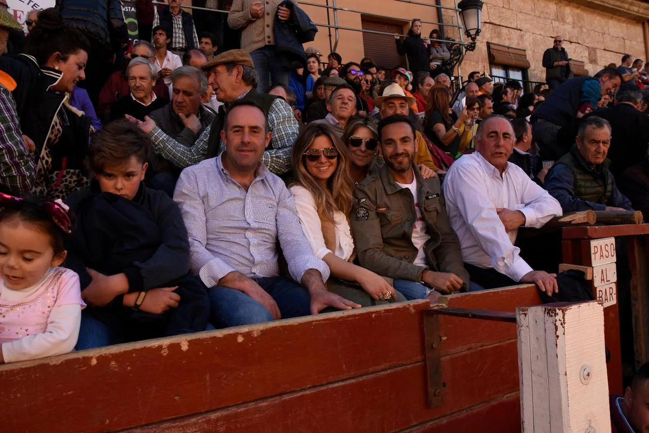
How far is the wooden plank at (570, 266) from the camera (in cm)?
325.4
